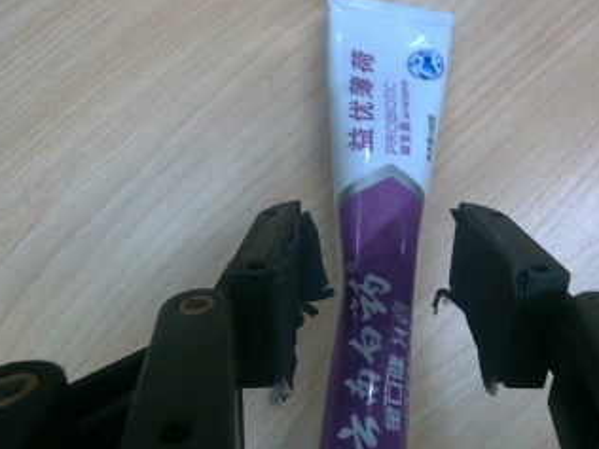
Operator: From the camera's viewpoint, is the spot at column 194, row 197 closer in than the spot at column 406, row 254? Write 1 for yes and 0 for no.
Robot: 0
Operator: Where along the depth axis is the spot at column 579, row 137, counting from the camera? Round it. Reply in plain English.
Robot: The spot at column 579, row 137 lies at roughly 14 centimetres from the camera.
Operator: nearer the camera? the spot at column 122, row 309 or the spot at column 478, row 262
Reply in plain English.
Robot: From the camera's viewpoint, the closer of the spot at column 122, row 309 and the spot at column 478, row 262 is the spot at column 478, row 262.
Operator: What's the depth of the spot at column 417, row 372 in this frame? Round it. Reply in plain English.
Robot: The spot at column 417, row 372 appears at a camera distance of 14 centimetres.
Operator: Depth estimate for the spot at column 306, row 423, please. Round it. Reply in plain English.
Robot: Seen from the camera, the spot at column 306, row 423 lies at a depth of 15 centimetres.
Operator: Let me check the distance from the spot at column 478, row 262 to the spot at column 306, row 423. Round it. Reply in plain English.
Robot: As the crow flies, the spot at column 478, row 262 to the spot at column 306, row 423 is 9 centimetres.
